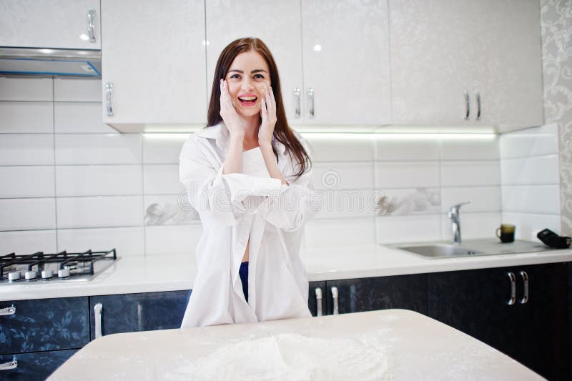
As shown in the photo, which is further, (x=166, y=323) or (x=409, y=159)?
(x=409, y=159)

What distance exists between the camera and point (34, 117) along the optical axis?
1797mm

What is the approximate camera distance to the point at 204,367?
2.00 feet

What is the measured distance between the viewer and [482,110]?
6.10 feet

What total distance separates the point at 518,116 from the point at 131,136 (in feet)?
7.05

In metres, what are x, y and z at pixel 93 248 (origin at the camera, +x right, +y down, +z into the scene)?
(-1.04, 0.31, 1.84)

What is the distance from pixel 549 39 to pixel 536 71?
18cm

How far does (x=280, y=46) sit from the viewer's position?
1657 mm

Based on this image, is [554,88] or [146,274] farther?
[554,88]

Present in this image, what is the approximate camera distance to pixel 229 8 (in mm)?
1624

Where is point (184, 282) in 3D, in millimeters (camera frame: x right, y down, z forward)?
(-403, 365, 1351)

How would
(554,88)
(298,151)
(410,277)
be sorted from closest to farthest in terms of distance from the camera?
(298,151), (410,277), (554,88)

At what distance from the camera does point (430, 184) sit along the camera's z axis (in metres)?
2.16

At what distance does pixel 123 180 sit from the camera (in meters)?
1.87

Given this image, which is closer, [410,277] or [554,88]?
[410,277]

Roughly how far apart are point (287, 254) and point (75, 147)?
4.55 feet

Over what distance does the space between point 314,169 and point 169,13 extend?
3.56 feet

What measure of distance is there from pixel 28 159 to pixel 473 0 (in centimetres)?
253

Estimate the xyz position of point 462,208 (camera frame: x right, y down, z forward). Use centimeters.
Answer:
(114, 11, 219)

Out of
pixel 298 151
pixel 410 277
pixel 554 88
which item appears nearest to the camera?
pixel 298 151

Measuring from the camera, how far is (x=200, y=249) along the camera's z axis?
120cm

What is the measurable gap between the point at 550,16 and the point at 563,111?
542 mm

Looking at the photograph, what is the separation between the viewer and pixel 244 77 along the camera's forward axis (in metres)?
1.18
